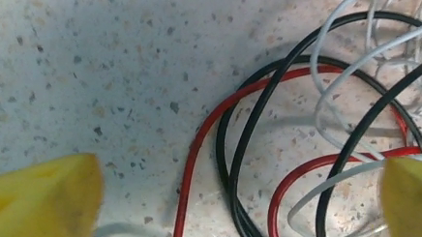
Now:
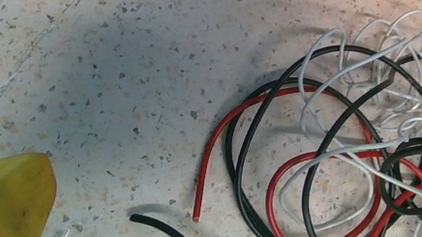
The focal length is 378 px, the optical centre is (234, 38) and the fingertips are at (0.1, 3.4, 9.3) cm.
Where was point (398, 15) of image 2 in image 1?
out of view
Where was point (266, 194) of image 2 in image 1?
[270, 207]
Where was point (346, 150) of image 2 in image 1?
[376, 149]
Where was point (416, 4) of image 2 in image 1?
out of view
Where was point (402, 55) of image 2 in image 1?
out of view
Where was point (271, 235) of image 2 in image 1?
out of view
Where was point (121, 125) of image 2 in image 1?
[78, 124]
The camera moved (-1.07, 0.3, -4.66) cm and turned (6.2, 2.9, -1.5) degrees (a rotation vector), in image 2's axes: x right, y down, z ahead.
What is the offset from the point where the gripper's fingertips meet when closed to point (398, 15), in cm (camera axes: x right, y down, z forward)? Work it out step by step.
Match in image 1: out of view, so can't triangulate
Estimated depth ≈ 23.7 cm
Right of the camera = (x − centre x) × depth / focal length = (398 − 234) × 23.7 / 378 = 10.3 cm
Down from the camera = (y − centre y) × depth / focal length = (15 − 38) × 23.7 / 378 = -1.4 cm
Offset = (right, down, depth) − fingertips = (10.3, -1.4, 23.7) − (0.1, 3.4, 9.3) = (10.2, -4.8, 14.4) cm
If I closed now, would that point be between the fingertips? no
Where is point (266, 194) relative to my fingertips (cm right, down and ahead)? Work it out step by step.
Match in image 1: (270, 207)
Lens distortion: small
With the camera's turn undone = (270, 207) rotated by (-6.2, -2.9, 1.5) degrees = (247, 259)
Parallax in y = 259 − 194 = 65 px
Pixels from centre = 259 − 38 = 221 px
Depth = (focal length × move down − pixels from centre × move ahead) / parallax = (378 × 0.3 − 221 × (-4.66)) / 65 = (113.4 − (-1029.86)) / 65 = 1143.26 / 65 = 17.6 cm
Right of the camera = (x − centre x) × depth / focal length = (266 − 234) × 17.6 / 378 = 1.5 cm
Down from the camera = (y − centre y) × depth / focal length = (194 − 38) × 17.6 / 378 = 7.3 cm
Offset = (right, down, depth) − fingertips = (1.5, 7.3, 17.6) − (0.1, 3.4, 9.3) = (1.4, 3.9, 8.3) cm
If I closed now, would that point be between the fingertips? no
